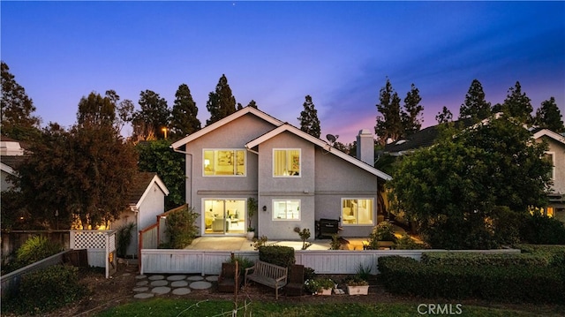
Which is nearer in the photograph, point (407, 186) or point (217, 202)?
point (407, 186)

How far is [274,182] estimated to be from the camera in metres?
15.3

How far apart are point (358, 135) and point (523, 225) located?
29.0ft

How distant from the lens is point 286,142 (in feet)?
50.5

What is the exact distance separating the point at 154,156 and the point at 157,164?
605mm

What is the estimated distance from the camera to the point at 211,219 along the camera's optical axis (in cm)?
1619

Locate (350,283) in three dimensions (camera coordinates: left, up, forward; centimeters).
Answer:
(-194, -357, 839)

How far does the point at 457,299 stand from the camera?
7.91m

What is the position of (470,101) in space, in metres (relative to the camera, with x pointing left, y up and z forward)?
(-27.12, 8.30, 42.25)

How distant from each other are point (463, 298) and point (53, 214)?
42.9 feet

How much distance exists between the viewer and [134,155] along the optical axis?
1097cm

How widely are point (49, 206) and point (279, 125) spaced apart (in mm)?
10537

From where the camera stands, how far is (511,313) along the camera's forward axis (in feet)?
23.1

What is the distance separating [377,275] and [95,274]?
30.5 ft

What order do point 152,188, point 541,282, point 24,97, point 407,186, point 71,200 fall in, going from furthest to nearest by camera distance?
1. point 24,97
2. point 152,188
3. point 407,186
4. point 71,200
5. point 541,282

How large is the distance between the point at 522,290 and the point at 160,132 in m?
45.1

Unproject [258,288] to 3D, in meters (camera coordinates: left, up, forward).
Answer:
(0.72, -3.87, 8.72)

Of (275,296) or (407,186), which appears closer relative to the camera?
(275,296)

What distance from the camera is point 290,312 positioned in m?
7.09

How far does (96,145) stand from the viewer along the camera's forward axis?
9641mm

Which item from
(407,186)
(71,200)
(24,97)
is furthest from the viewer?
(24,97)

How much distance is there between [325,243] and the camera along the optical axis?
562 inches
